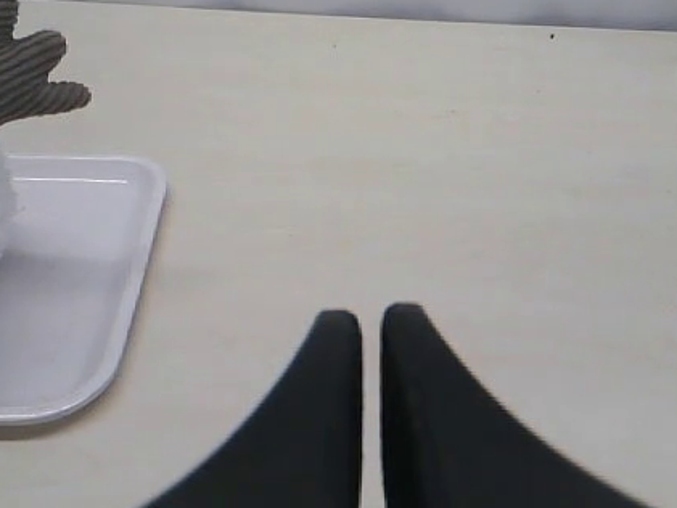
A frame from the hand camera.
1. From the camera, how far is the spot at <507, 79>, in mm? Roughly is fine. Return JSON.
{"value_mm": 599}
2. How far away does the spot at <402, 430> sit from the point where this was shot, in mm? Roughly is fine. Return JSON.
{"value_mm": 92}
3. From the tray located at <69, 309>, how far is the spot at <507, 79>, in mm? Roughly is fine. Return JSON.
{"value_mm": 371}
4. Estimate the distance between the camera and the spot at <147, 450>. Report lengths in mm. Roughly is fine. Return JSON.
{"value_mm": 328}
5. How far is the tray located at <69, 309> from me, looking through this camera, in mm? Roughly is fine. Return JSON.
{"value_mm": 386}
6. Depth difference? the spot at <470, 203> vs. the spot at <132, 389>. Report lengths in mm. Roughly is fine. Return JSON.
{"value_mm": 118}
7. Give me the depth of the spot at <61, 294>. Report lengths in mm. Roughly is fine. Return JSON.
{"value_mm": 394}
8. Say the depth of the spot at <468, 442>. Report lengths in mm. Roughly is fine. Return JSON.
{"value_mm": 79}
